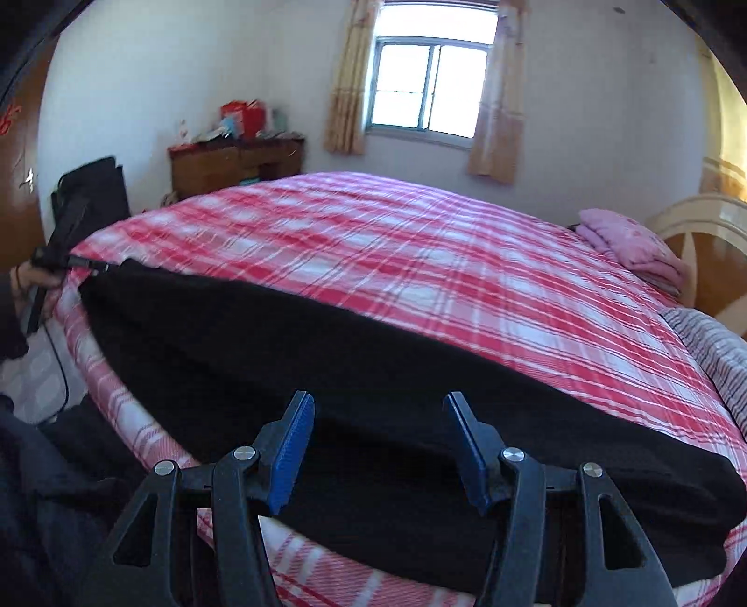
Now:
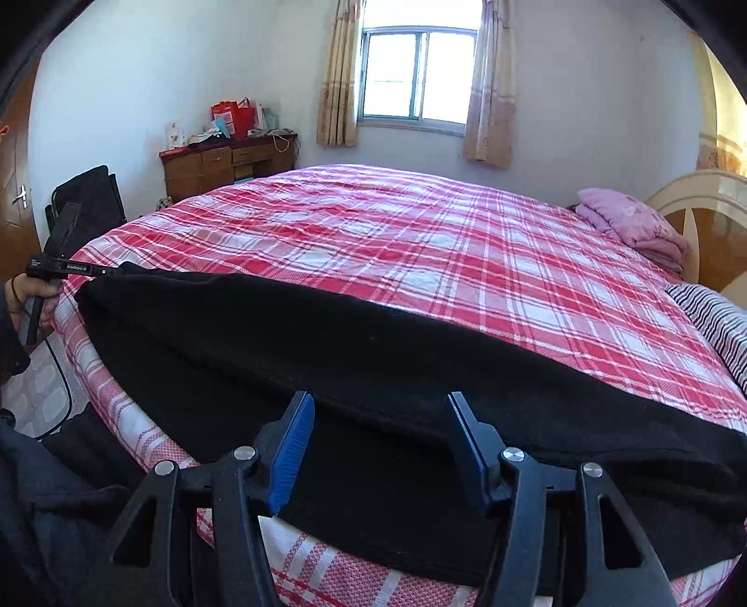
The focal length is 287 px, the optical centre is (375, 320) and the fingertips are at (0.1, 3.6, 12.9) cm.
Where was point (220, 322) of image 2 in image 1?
[221, 326]
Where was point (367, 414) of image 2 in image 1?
[362, 425]
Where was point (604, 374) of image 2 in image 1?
[589, 396]
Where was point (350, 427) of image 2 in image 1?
[344, 435]
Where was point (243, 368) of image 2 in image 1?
[242, 373]
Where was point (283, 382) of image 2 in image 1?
[279, 389]
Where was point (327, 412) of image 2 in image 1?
[324, 423]
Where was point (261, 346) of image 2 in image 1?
[261, 352]
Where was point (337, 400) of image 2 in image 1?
[333, 410]
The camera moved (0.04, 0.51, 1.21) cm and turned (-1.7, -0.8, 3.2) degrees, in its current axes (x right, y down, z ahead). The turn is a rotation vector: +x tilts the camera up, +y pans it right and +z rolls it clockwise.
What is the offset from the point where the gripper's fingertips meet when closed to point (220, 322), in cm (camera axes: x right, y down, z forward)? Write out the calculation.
Match in image 1: (221, 326)
Lens distortion: too large to triangulate
Depth ≈ 24.4 cm
Right of the camera ≈ -14.8 cm
Down from the camera ≈ 0.1 cm
Offset = (right, down, depth) - fingertips = (-14.8, 0.1, 24.4) - (0.1, 3.6, 12.9) = (-14.9, -3.5, 11.5) cm
Between the fingers? no
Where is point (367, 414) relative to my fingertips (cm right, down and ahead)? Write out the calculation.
Match in image 1: (362, 425)
Lens distortion: small
With the camera's turn undone = (362, 425) rotated by (1.7, 0.8, -3.2) degrees = (372, 416)
Parallax in x = 372 - 367 = 5 px, too small to triangulate
Depth ≈ 17.5 cm
Right of the camera ≈ -0.5 cm
Down from the camera ≈ 5.9 cm
Offset = (right, down, depth) - fingertips = (-0.5, 5.9, 17.5) - (0.1, 3.6, 12.9) = (-0.6, 2.3, 4.6) cm
Between the fingers? no
